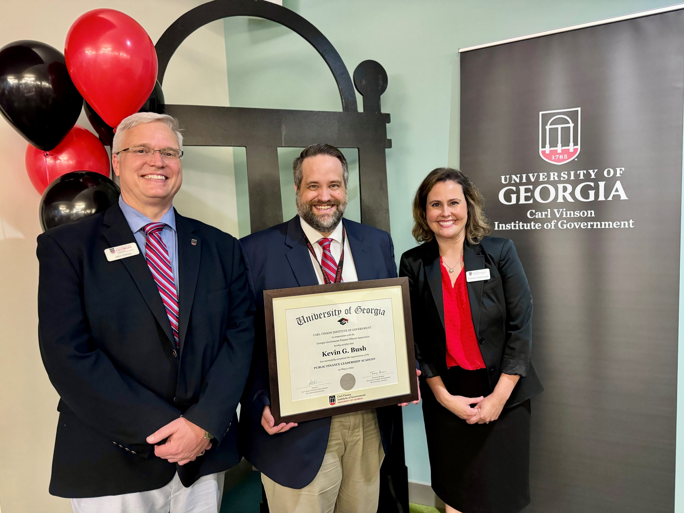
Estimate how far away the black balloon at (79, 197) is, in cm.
164.0
